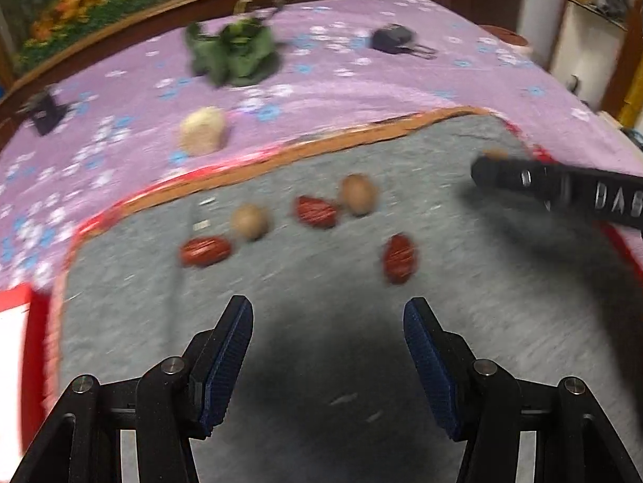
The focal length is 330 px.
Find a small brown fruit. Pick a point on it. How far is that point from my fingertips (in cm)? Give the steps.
Where the fingertips would meet: pixel (325, 311), depth ≈ 13.1 cm
Small brown fruit: pixel (358, 193), depth ≈ 19.1 cm
Ahead = object depth − fingertip depth = 19.1 − 13.1 = 6.0 cm
Right of the fingertips ≈ 1.9 cm
Down from the fingertips ≈ -5.5 cm
Distance = √(ahead² + right² + down²) = √(6.0² + 1.9² + (-5.5)²) = 8.4 cm
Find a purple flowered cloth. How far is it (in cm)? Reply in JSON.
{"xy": [116, 145], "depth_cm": 29.2}
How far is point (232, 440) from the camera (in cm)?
12.7
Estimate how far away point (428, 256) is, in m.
0.186
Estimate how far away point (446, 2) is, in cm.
113.1
